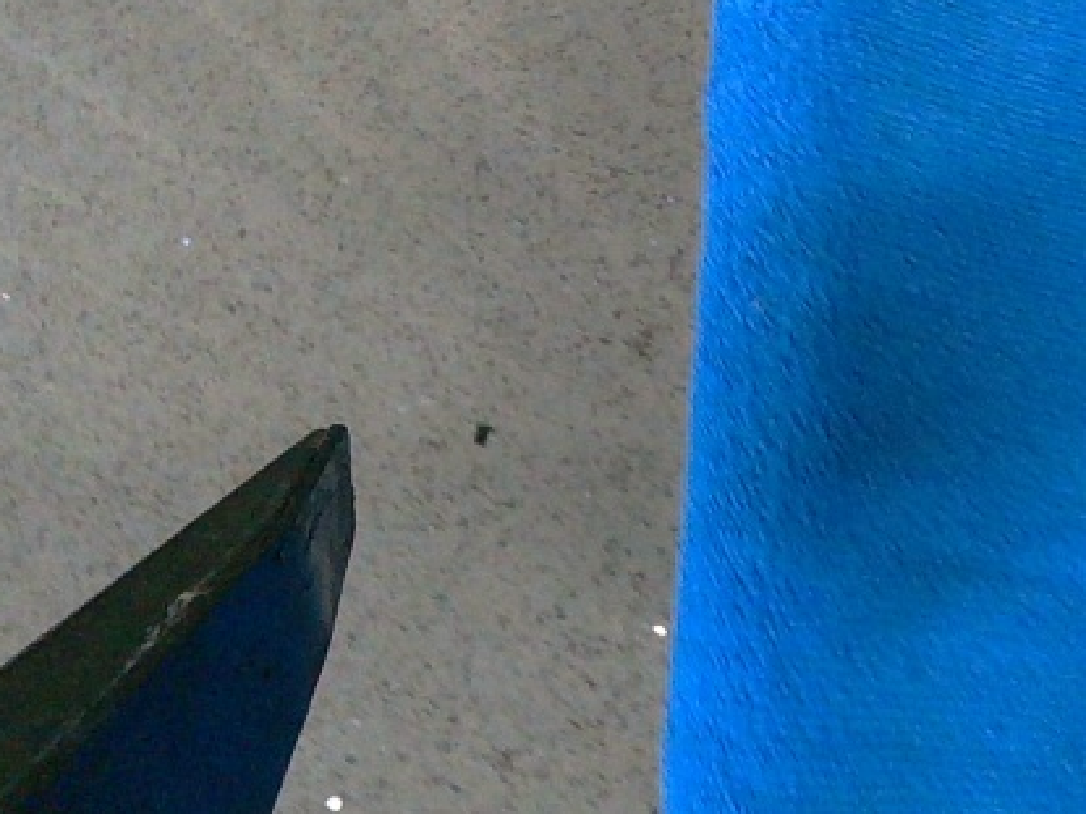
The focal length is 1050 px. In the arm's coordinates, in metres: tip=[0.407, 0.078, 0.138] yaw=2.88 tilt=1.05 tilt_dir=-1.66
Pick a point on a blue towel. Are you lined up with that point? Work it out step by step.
Blue towel: pixel (927, 655)
Going straight down, the gripper lands at: (854, 616)
Error right in the image ≈ 0.011 m
Error up in the image ≈ -0.006 m
Image right, in the arm's axes = (cos(yaw), sin(yaw)) = (cos(2.88), sin(2.88)) = (-0.966, 0.259)
Image up, in the arm's axes = (-sin(yaw), cos(yaw)) = (-0.259, -0.966)
Move = error right · image right + error up · image up = 0.011 · (-0.966, 0.259) + (-0.006) · (-0.259, -0.966) = (-0.009, 0.009) m
Target = tip + move = (0.407, 0.078) + (-0.009, 0.009) = (0.398, 0.087) m
Length of the move = √((-0.009)² + 0.009²) = 0.013 m
Lined up (within 0.02 m)? 0.013 < 0.02, so yes
